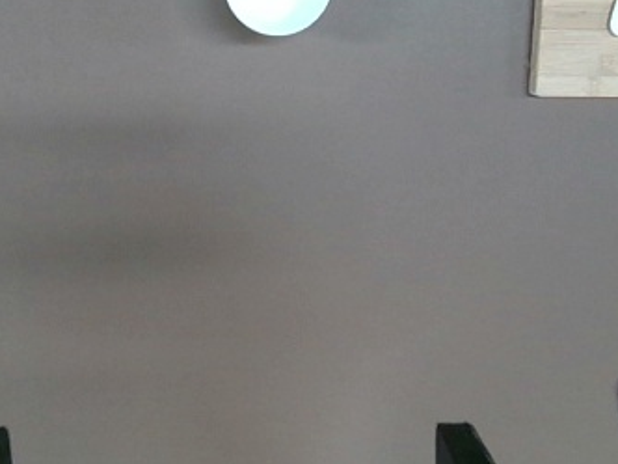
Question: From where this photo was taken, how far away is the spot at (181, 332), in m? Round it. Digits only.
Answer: 0.64

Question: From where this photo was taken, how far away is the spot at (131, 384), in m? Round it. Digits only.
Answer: 0.66

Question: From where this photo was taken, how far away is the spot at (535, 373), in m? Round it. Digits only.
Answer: 0.68

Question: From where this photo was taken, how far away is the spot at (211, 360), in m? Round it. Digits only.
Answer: 0.65

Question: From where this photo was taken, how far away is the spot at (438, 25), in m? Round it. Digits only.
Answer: 0.58

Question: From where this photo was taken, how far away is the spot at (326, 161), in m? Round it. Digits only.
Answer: 0.61

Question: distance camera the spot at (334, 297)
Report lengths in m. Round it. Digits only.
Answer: 0.64

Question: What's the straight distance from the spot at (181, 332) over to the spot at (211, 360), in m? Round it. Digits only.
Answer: 0.04

